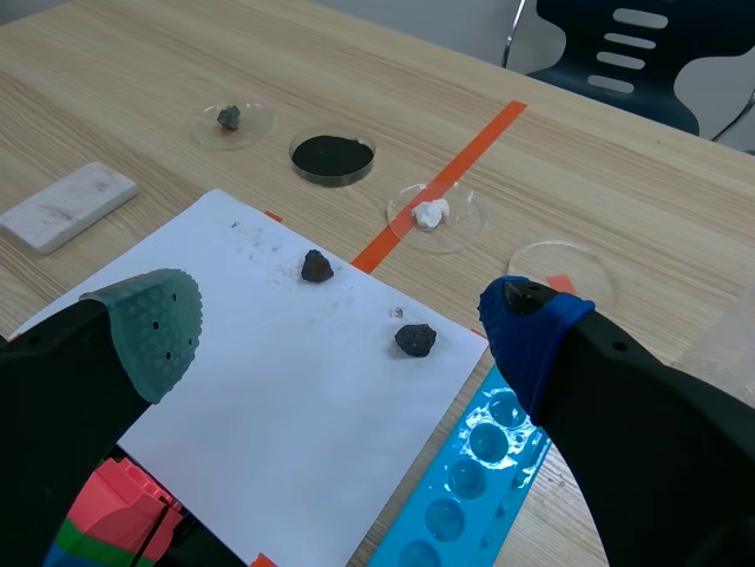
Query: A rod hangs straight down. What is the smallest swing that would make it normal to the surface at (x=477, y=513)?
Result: 4°
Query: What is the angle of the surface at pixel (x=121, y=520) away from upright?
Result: 16°
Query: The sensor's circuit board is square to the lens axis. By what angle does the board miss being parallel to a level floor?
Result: 37°
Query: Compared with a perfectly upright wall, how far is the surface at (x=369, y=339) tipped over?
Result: 90°
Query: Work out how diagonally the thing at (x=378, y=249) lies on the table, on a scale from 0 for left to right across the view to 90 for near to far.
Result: 54°
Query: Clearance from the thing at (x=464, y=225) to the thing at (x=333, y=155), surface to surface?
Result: 3.9 centimeters
